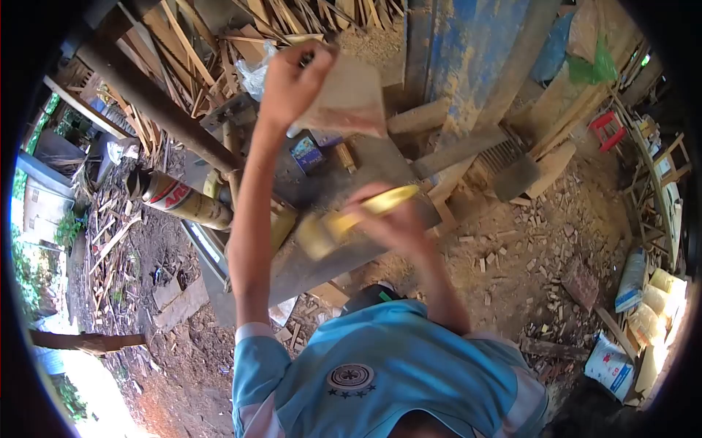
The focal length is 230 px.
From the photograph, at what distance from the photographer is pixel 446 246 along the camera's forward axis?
4.092 ft

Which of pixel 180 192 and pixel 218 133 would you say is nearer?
pixel 180 192

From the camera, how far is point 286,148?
1.760 ft

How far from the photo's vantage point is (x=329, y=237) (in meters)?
0.32

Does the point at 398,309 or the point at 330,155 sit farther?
the point at 330,155

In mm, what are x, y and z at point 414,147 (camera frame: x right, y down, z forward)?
(256, -341, 914)

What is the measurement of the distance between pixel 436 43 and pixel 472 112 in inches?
10.49

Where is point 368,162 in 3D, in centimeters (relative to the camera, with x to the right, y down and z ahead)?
(3.2, -14.9, 51.6)

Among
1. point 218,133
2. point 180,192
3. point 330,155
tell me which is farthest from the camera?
point 330,155

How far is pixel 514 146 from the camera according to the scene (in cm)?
65.1

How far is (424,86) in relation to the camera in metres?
0.62

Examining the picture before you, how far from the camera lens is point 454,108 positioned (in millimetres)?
495

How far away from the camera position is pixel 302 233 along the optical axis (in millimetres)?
337

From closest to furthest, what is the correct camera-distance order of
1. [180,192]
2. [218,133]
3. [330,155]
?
[180,192] → [218,133] → [330,155]

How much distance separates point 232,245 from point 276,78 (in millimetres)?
192

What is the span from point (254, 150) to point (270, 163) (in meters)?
0.02

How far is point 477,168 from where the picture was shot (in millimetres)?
816

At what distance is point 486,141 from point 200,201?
707 millimetres

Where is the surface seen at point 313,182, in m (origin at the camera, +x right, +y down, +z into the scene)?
(-0.099, -0.103, 0.515)

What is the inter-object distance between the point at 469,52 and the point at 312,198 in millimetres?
487

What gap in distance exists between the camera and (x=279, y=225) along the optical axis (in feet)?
1.39

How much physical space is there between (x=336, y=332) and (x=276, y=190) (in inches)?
13.97
